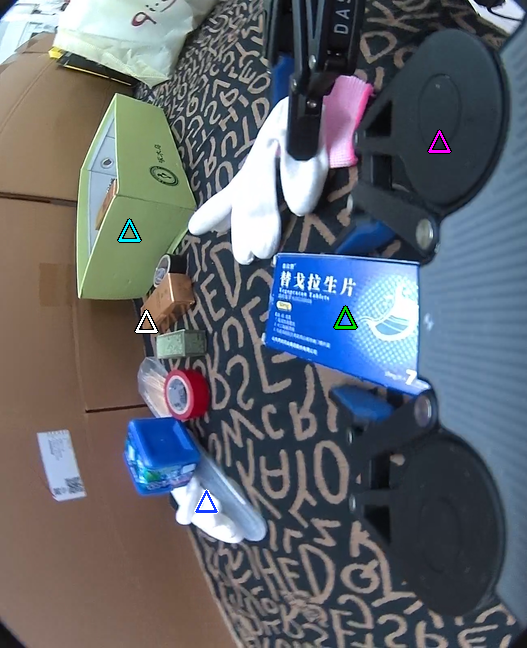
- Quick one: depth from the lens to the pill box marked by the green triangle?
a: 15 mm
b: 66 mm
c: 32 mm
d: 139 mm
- d
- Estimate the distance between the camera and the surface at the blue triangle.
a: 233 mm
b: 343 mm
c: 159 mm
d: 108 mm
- a
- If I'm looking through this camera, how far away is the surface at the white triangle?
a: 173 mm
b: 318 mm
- b
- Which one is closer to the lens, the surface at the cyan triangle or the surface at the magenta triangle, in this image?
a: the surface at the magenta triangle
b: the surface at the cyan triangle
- a
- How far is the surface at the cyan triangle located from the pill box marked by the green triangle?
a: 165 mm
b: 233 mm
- b
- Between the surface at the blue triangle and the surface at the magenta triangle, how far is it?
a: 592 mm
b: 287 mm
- b
